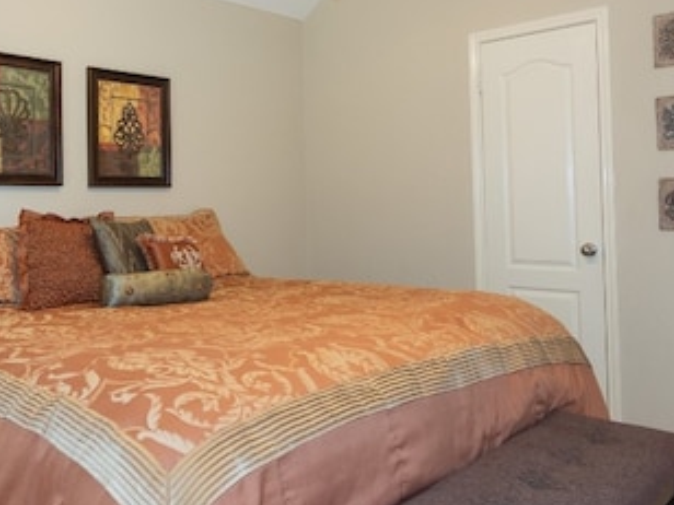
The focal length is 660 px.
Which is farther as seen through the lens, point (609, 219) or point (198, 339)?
point (609, 219)

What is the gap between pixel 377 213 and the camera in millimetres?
4236

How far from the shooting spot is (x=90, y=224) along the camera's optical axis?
280 cm

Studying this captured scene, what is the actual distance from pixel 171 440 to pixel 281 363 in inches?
15.5

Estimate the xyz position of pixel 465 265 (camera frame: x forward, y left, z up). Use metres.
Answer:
(3.90, -0.72, -0.06)

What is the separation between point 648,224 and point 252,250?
222 cm

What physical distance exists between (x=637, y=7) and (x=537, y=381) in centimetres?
206

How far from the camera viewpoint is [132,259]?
9.10 ft

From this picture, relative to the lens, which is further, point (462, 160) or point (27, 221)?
point (462, 160)

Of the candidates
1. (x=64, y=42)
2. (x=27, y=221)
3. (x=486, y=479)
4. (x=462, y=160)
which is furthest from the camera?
(x=462, y=160)

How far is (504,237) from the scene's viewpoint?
3754 millimetres

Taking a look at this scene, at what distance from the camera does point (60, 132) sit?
3.10m

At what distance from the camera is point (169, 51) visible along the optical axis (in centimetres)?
363

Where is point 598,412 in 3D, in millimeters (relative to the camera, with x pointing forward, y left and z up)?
(2506, -911, -549)

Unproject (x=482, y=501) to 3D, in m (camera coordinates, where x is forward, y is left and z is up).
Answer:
(1.56, -0.31, -0.54)

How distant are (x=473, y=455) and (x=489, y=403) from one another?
0.51ft

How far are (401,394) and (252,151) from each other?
282cm

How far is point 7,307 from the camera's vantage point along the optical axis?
2.48 meters

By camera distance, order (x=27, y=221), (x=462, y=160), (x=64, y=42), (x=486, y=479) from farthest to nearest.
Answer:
1. (x=462, y=160)
2. (x=64, y=42)
3. (x=27, y=221)
4. (x=486, y=479)

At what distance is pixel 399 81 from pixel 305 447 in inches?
121

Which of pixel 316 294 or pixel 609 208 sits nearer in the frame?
pixel 316 294

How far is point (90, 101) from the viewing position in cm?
324

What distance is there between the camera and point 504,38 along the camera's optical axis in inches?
142
